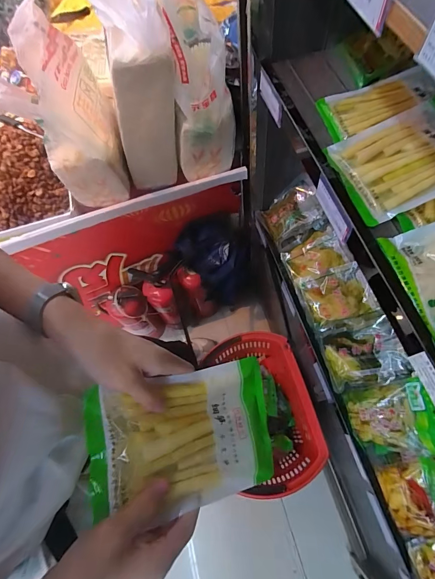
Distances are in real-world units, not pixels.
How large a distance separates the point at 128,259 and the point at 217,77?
65.8cm

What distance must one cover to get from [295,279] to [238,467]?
0.597 meters

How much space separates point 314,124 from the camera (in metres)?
0.508

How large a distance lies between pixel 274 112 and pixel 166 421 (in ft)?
1.747

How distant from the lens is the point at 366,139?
0.452 metres

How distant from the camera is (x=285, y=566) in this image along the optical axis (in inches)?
61.46

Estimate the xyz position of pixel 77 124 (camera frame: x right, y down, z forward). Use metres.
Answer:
(-0.284, -0.344, 0.641)

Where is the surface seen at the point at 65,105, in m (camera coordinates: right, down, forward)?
(-0.295, -0.366, 0.611)

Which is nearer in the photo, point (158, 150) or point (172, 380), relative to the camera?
point (172, 380)

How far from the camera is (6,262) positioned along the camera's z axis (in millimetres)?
348

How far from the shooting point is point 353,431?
735mm

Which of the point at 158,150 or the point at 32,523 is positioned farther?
the point at 158,150

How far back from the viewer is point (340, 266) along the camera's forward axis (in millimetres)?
847

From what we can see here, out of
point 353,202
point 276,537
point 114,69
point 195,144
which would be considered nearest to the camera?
point 353,202

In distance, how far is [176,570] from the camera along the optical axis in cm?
172.2

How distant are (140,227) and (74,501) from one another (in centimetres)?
70.9

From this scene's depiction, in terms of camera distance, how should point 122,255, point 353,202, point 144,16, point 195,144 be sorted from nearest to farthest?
point 353,202, point 144,16, point 195,144, point 122,255

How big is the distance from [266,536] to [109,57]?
6.861 feet

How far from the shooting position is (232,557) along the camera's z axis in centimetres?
169.6

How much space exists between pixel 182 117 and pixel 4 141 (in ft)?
1.875

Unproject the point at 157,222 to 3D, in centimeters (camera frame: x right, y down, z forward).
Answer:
(-17.5, -20.7, 94.2)

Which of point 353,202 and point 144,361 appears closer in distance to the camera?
point 144,361

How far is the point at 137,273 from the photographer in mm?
1150
